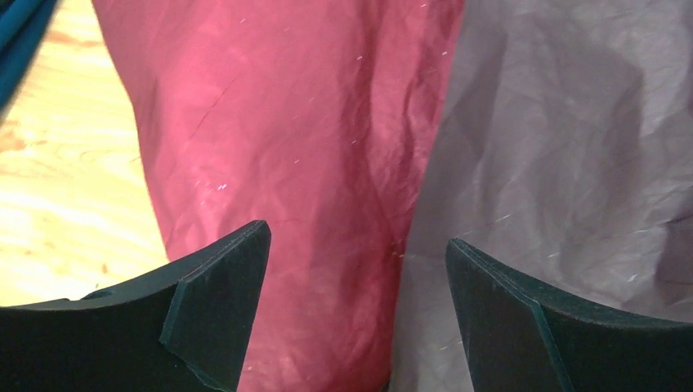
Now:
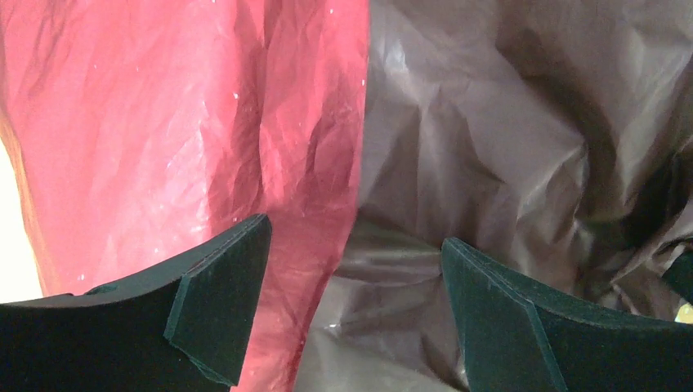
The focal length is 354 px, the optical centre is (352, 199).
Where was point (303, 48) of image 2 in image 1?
[410, 22]
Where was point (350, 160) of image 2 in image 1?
[441, 97]
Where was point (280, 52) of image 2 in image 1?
[394, 24]
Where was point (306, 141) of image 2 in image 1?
[410, 84]
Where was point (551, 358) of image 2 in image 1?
on the gripper
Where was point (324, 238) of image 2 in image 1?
[419, 152]
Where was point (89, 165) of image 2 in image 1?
[243, 100]
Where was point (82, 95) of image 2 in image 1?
[242, 51]
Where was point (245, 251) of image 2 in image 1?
on the gripper
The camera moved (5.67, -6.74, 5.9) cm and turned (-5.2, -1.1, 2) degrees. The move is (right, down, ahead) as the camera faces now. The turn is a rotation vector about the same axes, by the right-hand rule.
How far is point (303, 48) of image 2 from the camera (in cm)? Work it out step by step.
Same point in image 1: (410, 22)
Lens distortion: small
With the camera's turn undone = (410, 22) rotated by (5.2, 1.1, -2) degrees = (413, -23)
Parallax in x = 413 - 303 = 110 px
Pixels from centre = 413 - 352 = 61 px
Depth = (focal length * move right - pixels from centre * move ahead) / parallax = (354 * 5.67 - 61 * 5.9) / 110 = (2007.18 - 359.9) / 110 = 1647.28 / 110 = 15.0 cm
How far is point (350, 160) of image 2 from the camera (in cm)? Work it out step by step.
Same point in image 1: (441, 97)
Lens distortion: small
With the camera's turn undone = (441, 97) rotated by (5.2, 1.1, -2) degrees = (447, 57)
Parallax in y = 57 - 160 = -103 px
Pixels from centre = 57 - 199 = -142 px
Depth = (focal length * move down - pixels from centre * move ahead) / parallax = (354 * (-6.74) - (-142) * 5.9) / (-103) = (-2385.96 - (-837.8)) / (-103) = -1548.16 / (-103) = 15.0 cm
